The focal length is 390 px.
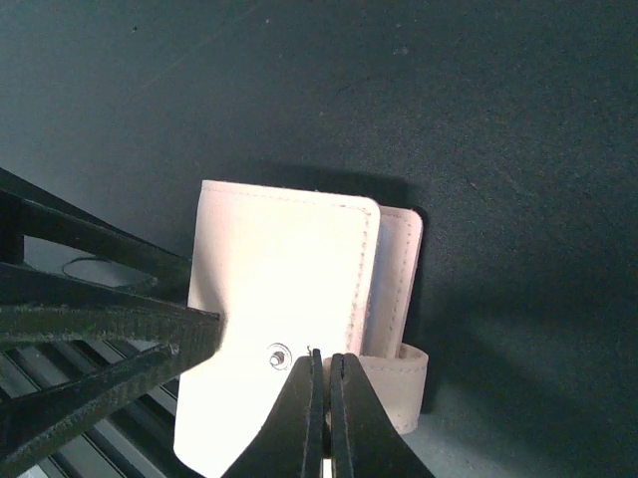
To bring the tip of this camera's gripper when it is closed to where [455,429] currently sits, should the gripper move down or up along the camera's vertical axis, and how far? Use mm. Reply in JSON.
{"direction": "down", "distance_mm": 23}

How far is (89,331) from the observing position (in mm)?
104

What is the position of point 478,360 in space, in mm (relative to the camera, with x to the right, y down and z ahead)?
(47, 35, 113)

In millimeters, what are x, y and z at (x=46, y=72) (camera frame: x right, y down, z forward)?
(-152, -95, 218)

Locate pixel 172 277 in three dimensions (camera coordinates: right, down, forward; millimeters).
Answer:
(-54, 14, 148)

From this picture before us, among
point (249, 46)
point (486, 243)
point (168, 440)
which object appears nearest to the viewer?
point (486, 243)

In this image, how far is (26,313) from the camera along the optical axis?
9.2 cm

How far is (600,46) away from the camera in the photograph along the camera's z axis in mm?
98

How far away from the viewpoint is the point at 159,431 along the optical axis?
180 millimetres

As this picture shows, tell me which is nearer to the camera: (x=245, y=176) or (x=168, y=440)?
(x=245, y=176)

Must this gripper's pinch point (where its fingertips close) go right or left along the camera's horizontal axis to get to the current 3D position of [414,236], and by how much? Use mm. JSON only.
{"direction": "right", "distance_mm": 26}

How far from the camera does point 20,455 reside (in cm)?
10.0

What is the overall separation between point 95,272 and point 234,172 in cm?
9.8

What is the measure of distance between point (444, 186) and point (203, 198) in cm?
8.0

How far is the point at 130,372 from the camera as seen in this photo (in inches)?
4.72

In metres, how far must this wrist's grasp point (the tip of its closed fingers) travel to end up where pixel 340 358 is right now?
0.010

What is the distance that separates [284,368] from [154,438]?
0.328 ft

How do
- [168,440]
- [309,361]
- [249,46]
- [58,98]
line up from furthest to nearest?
[58,98] > [168,440] > [249,46] > [309,361]

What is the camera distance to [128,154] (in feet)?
0.607

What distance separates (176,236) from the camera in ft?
0.558

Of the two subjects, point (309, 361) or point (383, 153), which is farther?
point (383, 153)

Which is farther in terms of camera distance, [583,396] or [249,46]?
[249,46]

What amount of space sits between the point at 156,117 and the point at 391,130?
0.111m

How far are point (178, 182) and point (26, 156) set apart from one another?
130 mm

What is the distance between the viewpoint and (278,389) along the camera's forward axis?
12.5 cm

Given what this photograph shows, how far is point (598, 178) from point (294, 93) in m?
0.098

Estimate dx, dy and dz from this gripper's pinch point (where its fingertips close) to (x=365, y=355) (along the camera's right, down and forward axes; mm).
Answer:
(12, 1, 21)
